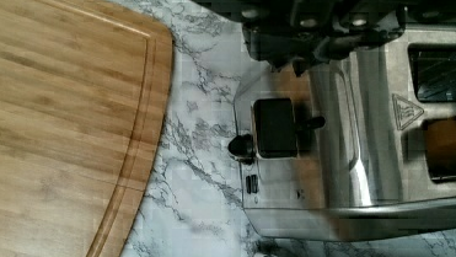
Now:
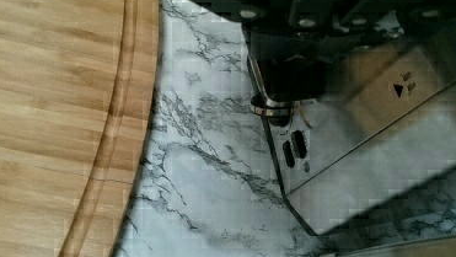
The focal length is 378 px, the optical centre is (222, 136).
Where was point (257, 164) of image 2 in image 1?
[230, 177]
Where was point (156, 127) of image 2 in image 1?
[162, 144]
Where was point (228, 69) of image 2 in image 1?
[219, 100]
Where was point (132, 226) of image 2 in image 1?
[141, 215]
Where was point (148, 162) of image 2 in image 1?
[154, 171]
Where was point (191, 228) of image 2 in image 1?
[179, 219]
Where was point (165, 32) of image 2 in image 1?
[175, 66]
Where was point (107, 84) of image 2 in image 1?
[130, 116]
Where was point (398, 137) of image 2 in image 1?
[299, 216]
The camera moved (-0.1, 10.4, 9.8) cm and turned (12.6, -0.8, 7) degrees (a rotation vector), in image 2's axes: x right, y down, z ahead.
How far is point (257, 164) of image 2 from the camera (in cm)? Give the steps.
Match in image 1: (230, 177)
Lens distortion: small
Corrected for the turn = (230, 177) rotated by (-12.6, 0.8, -7) degrees = (246, 263)
Disparity in y = 263 - 164 = 99 px
Pixels from centre = 263 - 136 = 127 px
Depth = (focal length * move down - pixels from centre * move ahead) / disparity = (378 * 10.4 - 127 * 9.8) / 99 = (3931.2 - 1244.6) / 99 = 2686.6 / 99 = 27.1 cm
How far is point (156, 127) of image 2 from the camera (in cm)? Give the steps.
Match in image 1: (162, 144)
Lens distortion: small
Corrected for the turn = (162, 144) rotated by (-12.6, 0.8, -7) degrees = (172, 236)
Disparity in y = 236 - 127 = 109 px
Pixels from centre = 236 - 136 = 100 px
Depth = (focal length * move down - pixels from centre * move ahead) / disparity = (378 * 10.4 - 100 * 9.8) / 109 = (3931.2 - 980) / 109 = 2951.2 / 109 = 27.1 cm
